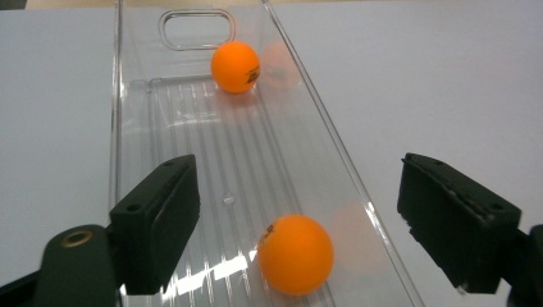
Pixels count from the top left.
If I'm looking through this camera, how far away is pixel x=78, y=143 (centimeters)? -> 19.7 centimeters
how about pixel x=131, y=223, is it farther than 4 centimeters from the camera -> Yes
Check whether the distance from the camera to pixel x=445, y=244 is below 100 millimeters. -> Yes
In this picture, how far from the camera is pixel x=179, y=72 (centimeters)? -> 24.5 centimeters
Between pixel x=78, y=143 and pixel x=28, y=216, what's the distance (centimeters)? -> 5.5 centimeters
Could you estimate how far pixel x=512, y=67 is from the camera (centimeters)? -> 33.0 centimeters
